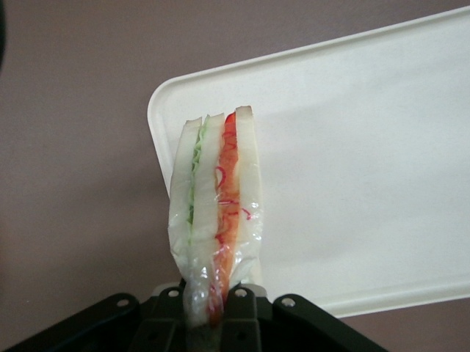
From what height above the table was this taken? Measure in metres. ~0.274 meters.
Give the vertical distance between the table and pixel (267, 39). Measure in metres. ~0.000 meters.
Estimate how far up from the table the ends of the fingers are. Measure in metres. ~0.125 meters.
